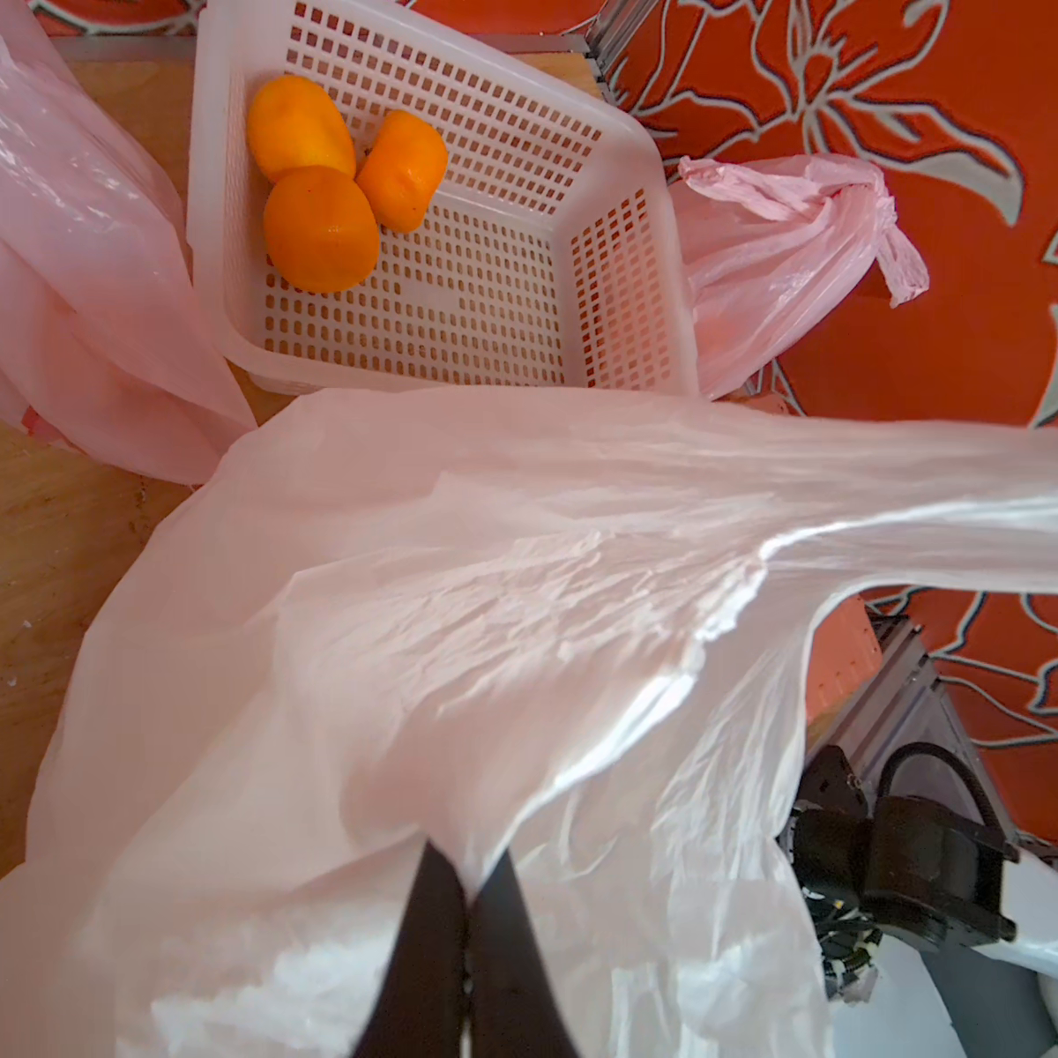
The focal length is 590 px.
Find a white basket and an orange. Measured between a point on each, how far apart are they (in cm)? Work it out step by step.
White basket: at (534, 288), depth ≈ 53.4 cm
Orange: at (316, 222), depth ≈ 37.4 cm
Difference across the image ≈ 15.7 cm
Depth difference = 53.4 − 37.4 = 16.0 cm
Straight-line distance = √(difference across the image² + depth difference²) = √(15.7² + 16.0²) = 22.4 cm
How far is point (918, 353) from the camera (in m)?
0.59
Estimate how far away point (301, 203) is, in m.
0.37
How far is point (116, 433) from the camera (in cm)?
30.0
